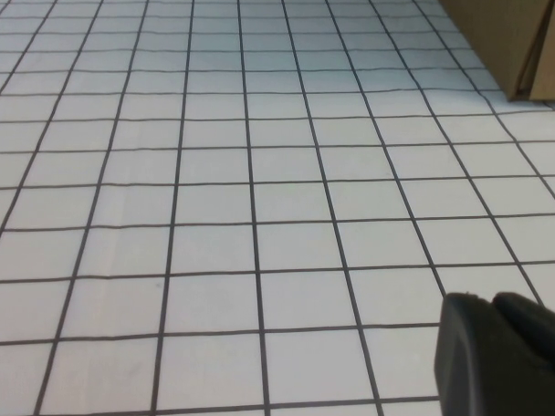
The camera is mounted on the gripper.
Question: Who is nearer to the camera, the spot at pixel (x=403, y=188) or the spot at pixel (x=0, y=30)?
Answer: the spot at pixel (x=403, y=188)

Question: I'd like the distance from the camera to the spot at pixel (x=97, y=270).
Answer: 28.7 cm

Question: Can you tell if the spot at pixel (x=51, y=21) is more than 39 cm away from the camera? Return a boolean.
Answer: true

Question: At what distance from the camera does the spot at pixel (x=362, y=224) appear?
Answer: 32.3 cm

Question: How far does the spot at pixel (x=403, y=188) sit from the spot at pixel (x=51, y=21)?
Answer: 37.2 cm

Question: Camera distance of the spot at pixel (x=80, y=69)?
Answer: 45.2 cm

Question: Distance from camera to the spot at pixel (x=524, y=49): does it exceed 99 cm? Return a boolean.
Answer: false

